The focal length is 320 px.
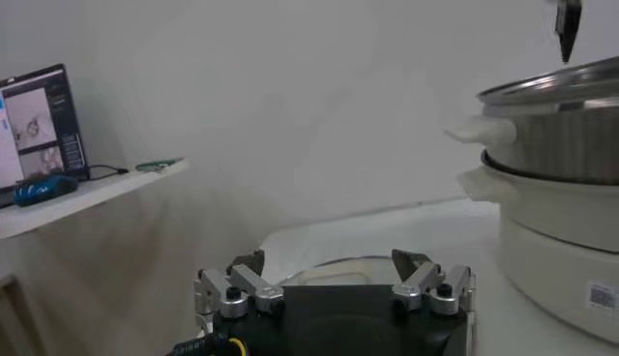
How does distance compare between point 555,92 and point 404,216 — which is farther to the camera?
point 404,216

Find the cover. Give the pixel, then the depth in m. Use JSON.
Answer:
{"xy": [329, 276], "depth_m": 0.364}

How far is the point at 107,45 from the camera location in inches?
28.58

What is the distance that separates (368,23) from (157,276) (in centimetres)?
81.1

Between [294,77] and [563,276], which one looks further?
[294,77]

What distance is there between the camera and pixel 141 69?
0.726 m

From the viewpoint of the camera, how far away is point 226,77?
0.695m

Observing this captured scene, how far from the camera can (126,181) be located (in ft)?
1.598

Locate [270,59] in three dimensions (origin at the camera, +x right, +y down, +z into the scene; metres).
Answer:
(-0.082, -0.259, 0.667)

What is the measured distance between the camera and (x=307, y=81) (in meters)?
0.665

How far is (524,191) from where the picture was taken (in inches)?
11.28

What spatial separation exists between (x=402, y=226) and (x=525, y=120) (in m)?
0.354

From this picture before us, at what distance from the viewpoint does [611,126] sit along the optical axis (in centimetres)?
21.5

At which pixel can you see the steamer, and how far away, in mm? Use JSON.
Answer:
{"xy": [561, 164], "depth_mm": 250}

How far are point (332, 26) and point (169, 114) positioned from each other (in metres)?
0.416

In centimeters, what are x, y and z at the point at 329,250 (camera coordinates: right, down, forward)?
(3.6, 12.1, 58.0)

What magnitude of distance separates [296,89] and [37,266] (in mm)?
932

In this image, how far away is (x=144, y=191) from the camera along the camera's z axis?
2.642 ft

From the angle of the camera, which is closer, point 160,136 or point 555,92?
point 555,92
